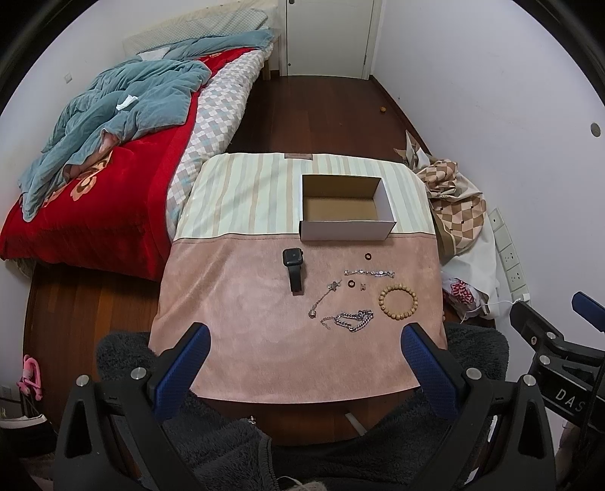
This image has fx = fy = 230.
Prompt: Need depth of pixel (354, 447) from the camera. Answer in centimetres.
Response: 28.9 centimetres

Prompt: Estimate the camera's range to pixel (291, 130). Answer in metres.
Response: 1.340 metres

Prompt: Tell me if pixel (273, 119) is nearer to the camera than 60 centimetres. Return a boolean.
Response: false

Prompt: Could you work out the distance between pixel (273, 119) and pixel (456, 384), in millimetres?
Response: 1697 millimetres

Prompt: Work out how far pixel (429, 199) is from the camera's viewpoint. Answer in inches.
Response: 31.2 inches

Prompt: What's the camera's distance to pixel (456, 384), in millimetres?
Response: 63 millimetres

